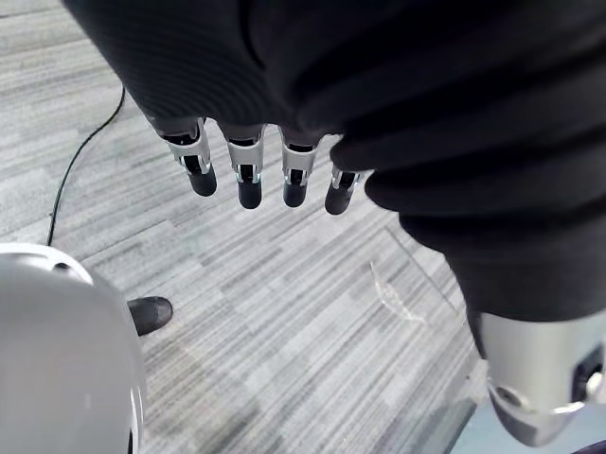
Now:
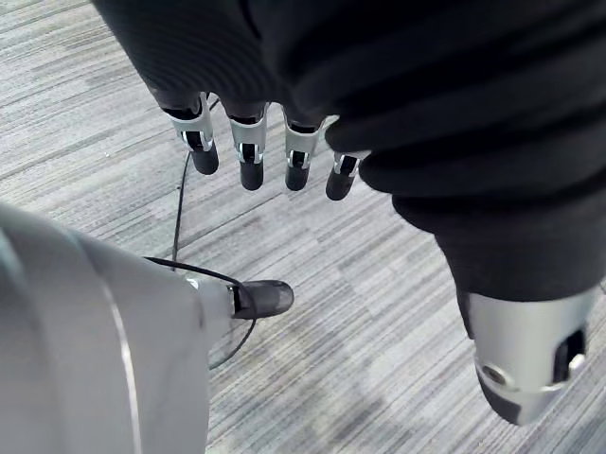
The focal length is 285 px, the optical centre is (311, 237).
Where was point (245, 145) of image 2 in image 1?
moved
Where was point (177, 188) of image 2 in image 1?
[49, 215]
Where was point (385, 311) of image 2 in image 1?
[265, 327]
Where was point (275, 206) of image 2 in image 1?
[158, 232]
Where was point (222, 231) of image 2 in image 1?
[98, 258]
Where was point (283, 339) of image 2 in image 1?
[161, 362]
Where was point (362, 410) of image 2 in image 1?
[238, 423]
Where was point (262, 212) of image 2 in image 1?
[144, 238]
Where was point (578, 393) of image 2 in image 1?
[426, 385]
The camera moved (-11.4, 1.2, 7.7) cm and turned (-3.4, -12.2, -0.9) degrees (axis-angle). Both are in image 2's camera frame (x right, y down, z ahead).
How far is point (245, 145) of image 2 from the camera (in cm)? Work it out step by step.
In image 1: it moved, so can't triangulate
Depth by eye ≈ 16.4 cm
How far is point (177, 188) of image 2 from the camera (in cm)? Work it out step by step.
In image 1: (49, 215)
Lens distortion: small
Corrected for the turn = (49, 215) rotated by (3.4, 12.2, 0.9) degrees = (143, 199)
Disparity in x = 143 − 177 = -34 px
Pixels from centre = 143 − 311 = -168 px
Depth = (focal length × move right − pixels from centre × move ahead) ÷ disparity = (285 × (-11.4) − (-168) × 7.7) ÷ (-34) = (-3249 − (-1293.6)) ÷ (-34) = -1955.4 ÷ (-34) = 57.5 cm
